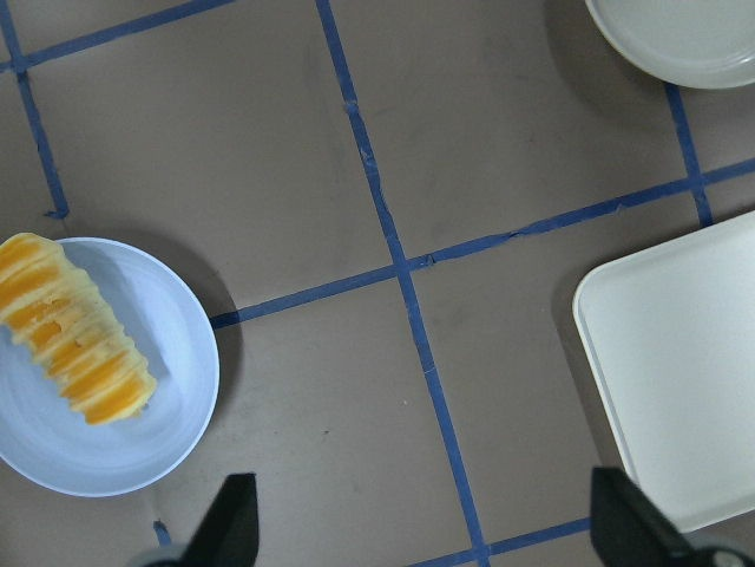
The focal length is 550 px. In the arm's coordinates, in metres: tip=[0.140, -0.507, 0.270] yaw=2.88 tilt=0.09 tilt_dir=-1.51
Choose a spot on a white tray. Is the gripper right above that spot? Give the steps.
White tray: pixel (664, 313)
Spot straight below the gripper: (407, 355)
Error right in the picture ≈ 0.201 m
Error up in the picture ≈ 0.032 m
Picture right, in the arm's axes = (cos(yaw), sin(yaw)) = (cos(2.88), sin(2.88)) = (-0.966, 0.259)
Picture up, in the arm's axes = (-sin(yaw), cos(yaw)) = (-0.259, -0.966)
Move = error right × picture right + error up × picture up = 0.201 × (-0.966, 0.259) + 0.032 × (-0.259, -0.966) = (-0.202, 0.021) m
New position = tip + move = (0.140, -0.507) + (-0.202, 0.021) = (-0.062, -0.486) m
Distance to move = √((-0.202)² + 0.021²) = 0.203 m
Lined up (within 0.02 m)? 0.203 ≥ 0.02, so no
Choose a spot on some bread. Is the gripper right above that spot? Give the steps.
Bread: pixel (53, 307)
Spot straight below the gripper: (407, 355)
Error right in the picture ≈ -0.248 m
Error up in the picture ≈ 0.044 m
Picture right, in the arm's axes = (cos(yaw), sin(yaw)) = (cos(2.88), sin(2.88)) = (-0.966, 0.259)
Picture up, in the arm's axes = (-sin(yaw), cos(yaw)) = (-0.259, -0.966)
Move = error right × picture right + error up × picture up = -0.248 × (-0.966, 0.259) + 0.044 × (-0.259, -0.966) = (0.228, -0.107) m
New position = tip + move = (0.140, -0.507) + (0.228, -0.107) = (0.368, -0.614) m
Distance to move = √(0.228² + (-0.107)²) = 0.252 m
Lined up (within 0.02 m)? 0.252 ≥ 0.02, so no
